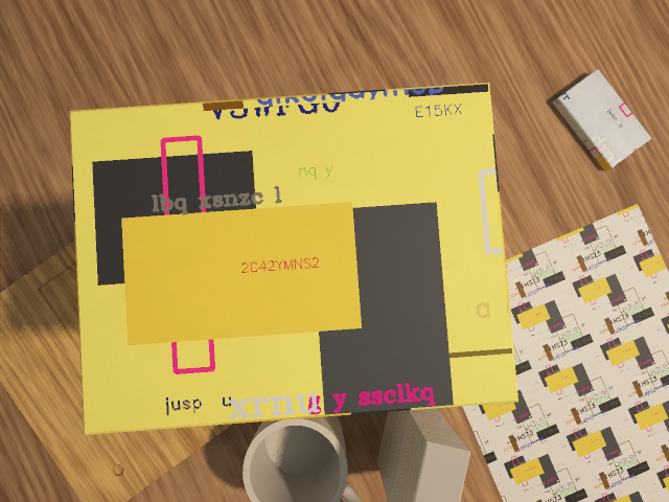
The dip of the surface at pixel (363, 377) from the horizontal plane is 0°.
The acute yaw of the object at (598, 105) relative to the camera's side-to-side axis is 54°.
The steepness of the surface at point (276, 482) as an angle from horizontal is 88°.
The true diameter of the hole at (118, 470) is 0.9 centimeters.
